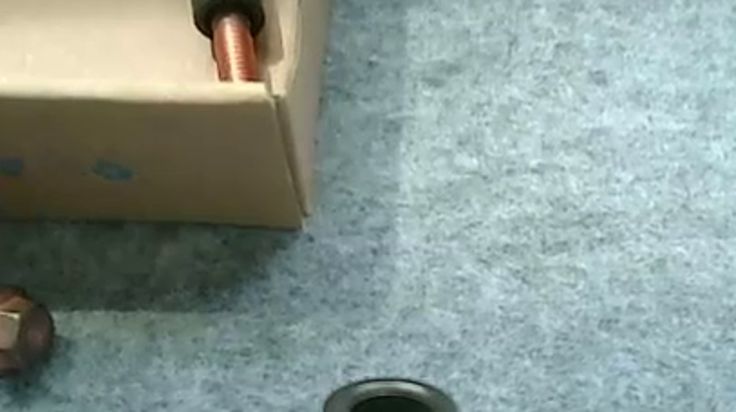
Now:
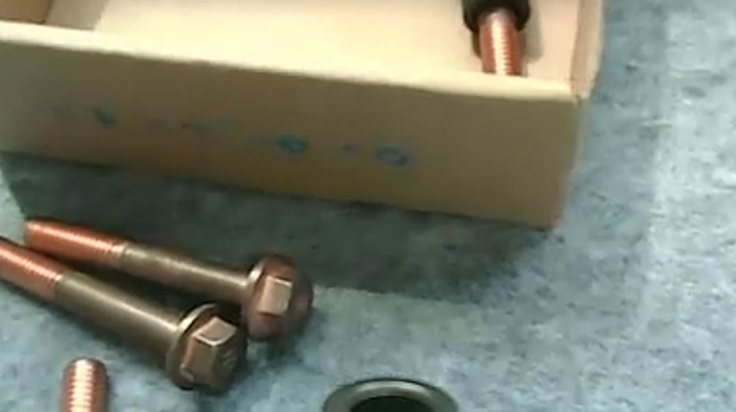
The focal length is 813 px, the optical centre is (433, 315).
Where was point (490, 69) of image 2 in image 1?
[225, 75]
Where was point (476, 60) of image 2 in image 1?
[213, 67]
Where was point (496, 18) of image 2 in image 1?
[228, 23]
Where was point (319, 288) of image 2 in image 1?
[61, 313]
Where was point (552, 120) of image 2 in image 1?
[257, 121]
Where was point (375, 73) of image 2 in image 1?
[62, 86]
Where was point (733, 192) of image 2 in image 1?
[473, 176]
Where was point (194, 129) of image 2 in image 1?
out of view
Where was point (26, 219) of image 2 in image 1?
out of view
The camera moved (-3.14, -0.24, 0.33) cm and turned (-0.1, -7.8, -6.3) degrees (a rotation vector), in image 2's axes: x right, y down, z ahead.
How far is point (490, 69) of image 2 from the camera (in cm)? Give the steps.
Match in image 1: (225, 75)
Lens distortion: small
Without the rotation = (225, 75) rotated by (0.1, 7.8, 6.3) degrees = (366, 64)
Shift in x = 366 - 490 = -124 px
Pixels from centre = 366 - 433 = -67 px
Depth = (focal length * move right - pixels from centre * move ahead) / shift = (813 * (-3.14) - (-67) * 0.33) / (-124) = (-2552.82 - (-22.11)) / (-124) = -2530.71 / (-124) = 20.4 cm
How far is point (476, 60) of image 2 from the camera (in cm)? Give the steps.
Match in image 1: (213, 67)
Lens distortion: small
Without the rotation = (213, 67) rotated by (0.1, 7.8, 6.3) degrees = (356, 55)
Shift in x = 356 - 476 = -120 px
Pixels from centre = 356 - 433 = -77 px
Depth = (focal length * move right - pixels from centre * move ahead) / shift = (813 * (-3.14) - (-77) * 0.33) / (-120) = (-2552.82 - (-25.41)) / (-120) = -2527.41 / (-120) = 21.1 cm
